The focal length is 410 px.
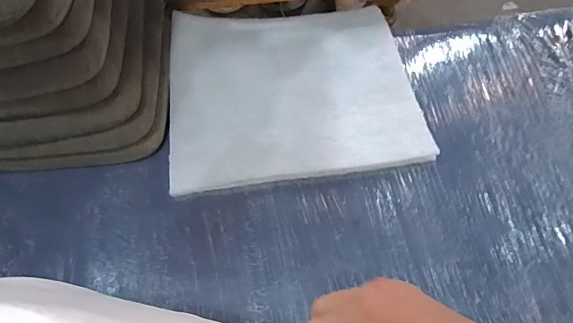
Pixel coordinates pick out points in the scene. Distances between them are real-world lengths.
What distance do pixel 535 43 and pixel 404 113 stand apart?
40.5cm

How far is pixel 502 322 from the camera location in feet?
2.33

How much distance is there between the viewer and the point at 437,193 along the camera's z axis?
2.719ft

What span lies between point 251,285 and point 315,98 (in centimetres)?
43.8

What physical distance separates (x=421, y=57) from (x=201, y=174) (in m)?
0.61

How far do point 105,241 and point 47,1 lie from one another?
467 millimetres

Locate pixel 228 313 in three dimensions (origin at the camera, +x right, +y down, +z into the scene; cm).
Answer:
(-10.6, 28.0, 75.0)

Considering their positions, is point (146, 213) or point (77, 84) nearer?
point (77, 84)

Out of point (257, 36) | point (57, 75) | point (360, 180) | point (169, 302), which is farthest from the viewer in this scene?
point (257, 36)

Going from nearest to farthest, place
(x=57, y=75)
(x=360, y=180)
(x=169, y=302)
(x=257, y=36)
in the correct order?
1. (x=57, y=75)
2. (x=169, y=302)
3. (x=360, y=180)
4. (x=257, y=36)

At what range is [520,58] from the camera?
0.98m

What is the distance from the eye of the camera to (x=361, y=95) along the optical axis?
0.93m

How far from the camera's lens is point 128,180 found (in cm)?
87.9

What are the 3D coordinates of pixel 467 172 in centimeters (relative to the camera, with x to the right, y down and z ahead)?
(37.7, 2.3, 84.9)

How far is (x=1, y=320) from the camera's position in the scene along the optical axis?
1.030ft

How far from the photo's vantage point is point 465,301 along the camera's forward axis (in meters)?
0.73

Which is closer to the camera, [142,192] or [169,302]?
[169,302]

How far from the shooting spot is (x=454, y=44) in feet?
3.36

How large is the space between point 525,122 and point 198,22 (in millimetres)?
811

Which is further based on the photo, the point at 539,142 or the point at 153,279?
the point at 539,142

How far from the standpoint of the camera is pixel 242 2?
3.556 ft

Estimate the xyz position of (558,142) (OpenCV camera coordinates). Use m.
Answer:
(0.581, -0.041, 0.870)

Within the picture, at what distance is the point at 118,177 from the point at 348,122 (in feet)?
1.68
